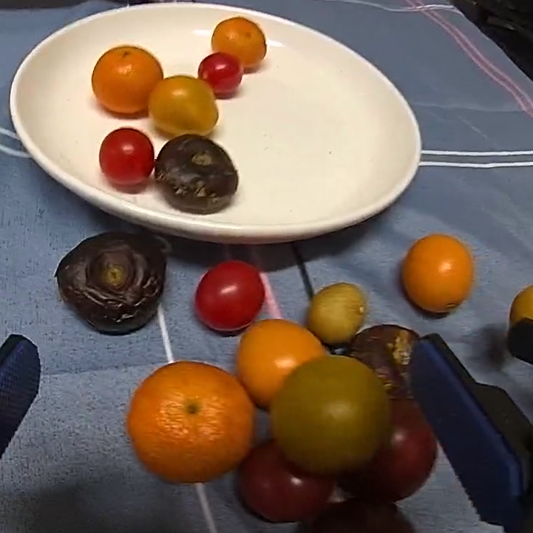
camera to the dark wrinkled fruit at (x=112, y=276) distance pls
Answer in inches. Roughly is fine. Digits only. 7
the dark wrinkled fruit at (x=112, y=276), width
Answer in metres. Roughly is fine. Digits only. 0.04
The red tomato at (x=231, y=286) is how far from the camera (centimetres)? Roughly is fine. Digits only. 18
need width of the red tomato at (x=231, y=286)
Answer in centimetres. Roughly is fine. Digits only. 3
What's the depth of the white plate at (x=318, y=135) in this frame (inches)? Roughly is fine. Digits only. 12
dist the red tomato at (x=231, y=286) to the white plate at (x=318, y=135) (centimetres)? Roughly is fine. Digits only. 15
